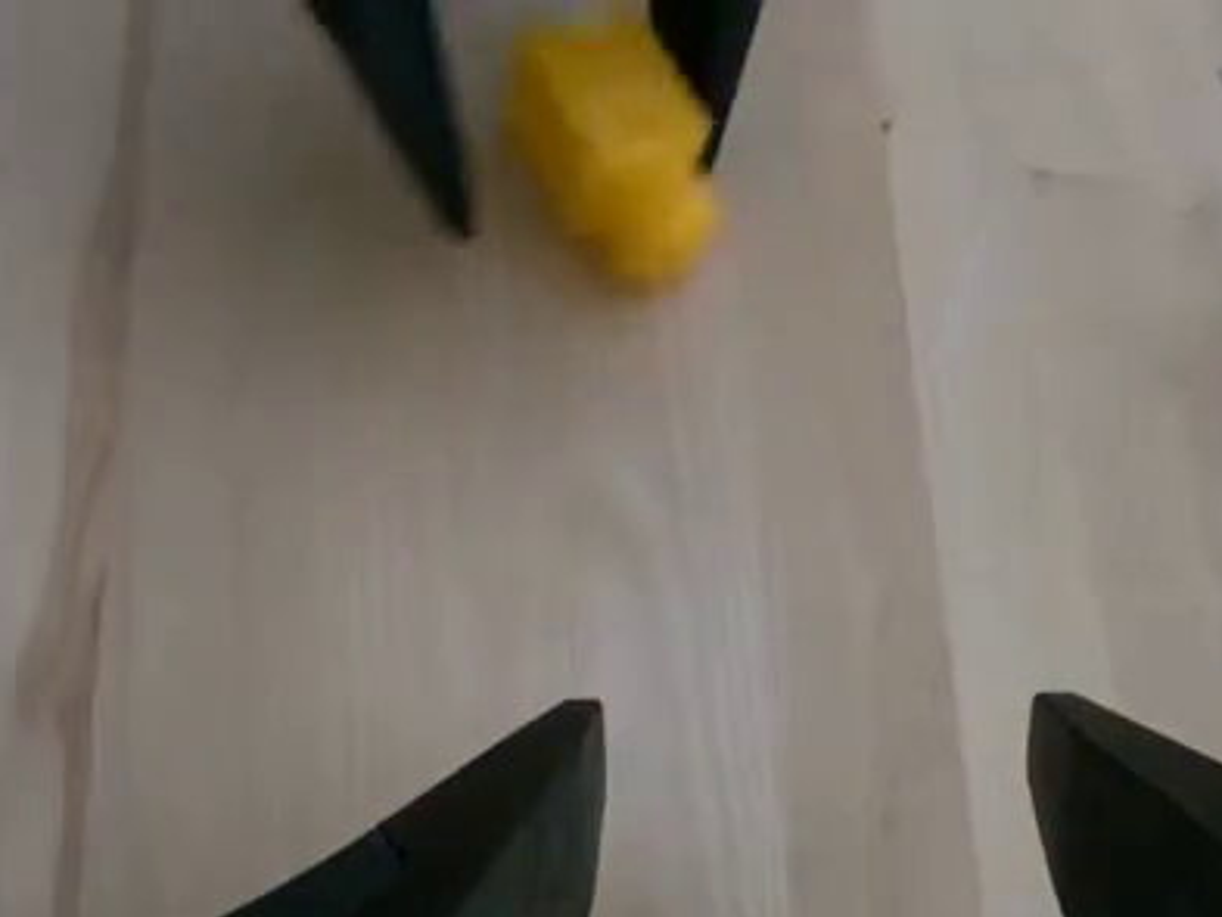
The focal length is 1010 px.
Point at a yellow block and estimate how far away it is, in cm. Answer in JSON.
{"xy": [604, 113], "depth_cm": 22.7}
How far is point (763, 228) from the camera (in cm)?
26.6
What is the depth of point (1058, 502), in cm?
27.2
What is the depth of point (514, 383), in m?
0.233
